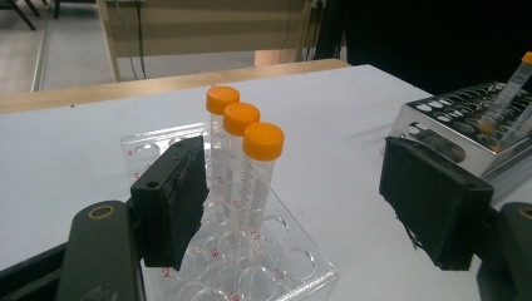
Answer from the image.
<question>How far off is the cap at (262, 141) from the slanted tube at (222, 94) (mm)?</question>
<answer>approximately 53 mm</answer>
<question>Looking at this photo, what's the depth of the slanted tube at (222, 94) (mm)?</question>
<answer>approximately 170 mm</answer>
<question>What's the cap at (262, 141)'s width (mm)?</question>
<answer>approximately 20 mm</answer>
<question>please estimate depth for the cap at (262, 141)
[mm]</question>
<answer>approximately 134 mm</answer>
